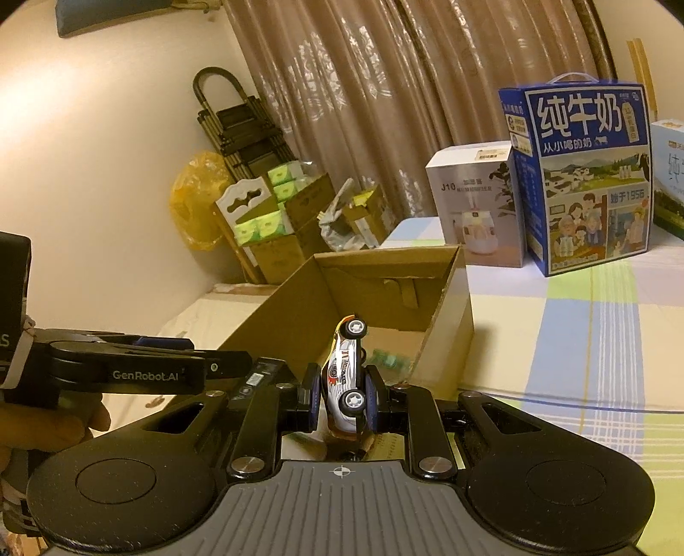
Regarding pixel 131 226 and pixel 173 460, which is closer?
pixel 173 460

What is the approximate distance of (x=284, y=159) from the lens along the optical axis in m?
1.86

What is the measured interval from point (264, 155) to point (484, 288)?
170.5 cm

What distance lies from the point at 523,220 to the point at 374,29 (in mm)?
1343

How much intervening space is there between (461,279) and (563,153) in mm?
233

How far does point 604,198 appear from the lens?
32.6 centimetres

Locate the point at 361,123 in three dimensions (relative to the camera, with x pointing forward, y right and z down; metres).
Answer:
(1.506, 0.105, -0.908)

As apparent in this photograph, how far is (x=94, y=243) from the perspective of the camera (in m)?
1.17

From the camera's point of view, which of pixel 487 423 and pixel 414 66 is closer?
pixel 487 423

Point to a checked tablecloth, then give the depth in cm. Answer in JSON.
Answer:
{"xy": [577, 334], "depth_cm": 31.5}

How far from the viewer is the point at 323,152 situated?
173.2 centimetres

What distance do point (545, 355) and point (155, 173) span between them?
173.1cm

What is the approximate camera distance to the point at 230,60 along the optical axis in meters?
1.56

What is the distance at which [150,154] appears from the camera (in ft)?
4.30

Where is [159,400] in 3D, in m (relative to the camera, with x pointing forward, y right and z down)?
(1.009, -0.676, 0.388)

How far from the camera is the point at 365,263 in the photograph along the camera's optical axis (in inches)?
16.08

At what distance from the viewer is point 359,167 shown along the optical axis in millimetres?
1670
